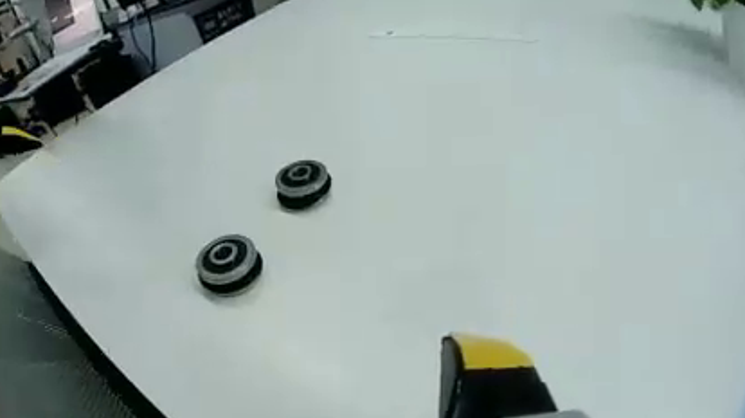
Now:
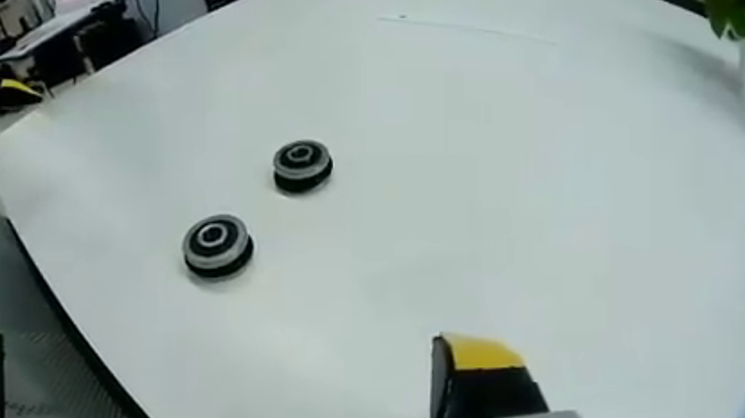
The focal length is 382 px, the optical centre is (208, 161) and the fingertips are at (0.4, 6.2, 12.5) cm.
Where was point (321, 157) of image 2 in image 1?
[320, 175]
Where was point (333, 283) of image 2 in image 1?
[339, 292]
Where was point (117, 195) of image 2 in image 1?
[127, 225]
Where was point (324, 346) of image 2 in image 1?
[335, 351]
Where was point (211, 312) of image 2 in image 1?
[224, 326]
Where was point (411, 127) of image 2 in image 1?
[404, 138]
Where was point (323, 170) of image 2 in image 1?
[322, 186]
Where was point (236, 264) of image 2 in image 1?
[246, 279]
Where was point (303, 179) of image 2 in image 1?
[304, 196]
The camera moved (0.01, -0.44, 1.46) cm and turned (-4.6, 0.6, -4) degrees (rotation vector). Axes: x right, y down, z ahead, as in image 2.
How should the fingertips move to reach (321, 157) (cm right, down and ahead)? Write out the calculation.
Match in image 1: (320, 175)
Lens distortion: small
Without the rotation = (320, 175) rotated by (4.6, -0.6, 4) degrees = (315, 152)
Shift in x = 315 − 321 = -6 px, too small to triangulate
Depth by eye ≈ 26.7 cm
Right of the camera ≈ 8.1 cm
Down from the camera ≈ -0.3 cm
Offset = (right, down, depth) − fingertips = (8.1, -0.3, 26.7) − (0.4, 6.2, 12.5) = (7.7, -6.5, 14.2) cm
Between the fingers? no
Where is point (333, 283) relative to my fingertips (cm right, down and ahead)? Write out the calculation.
Match in image 1: (339, 292)
Lens distortion: too large to triangulate
Depth by eye ≈ 19.9 cm
Right of the camera ≈ 7.0 cm
Down from the camera ≈ 6.9 cm
Offset = (right, down, depth) − fingertips = (7.0, 6.9, 19.9) − (0.4, 6.2, 12.5) = (6.6, 0.7, 7.4) cm
Between the fingers? no
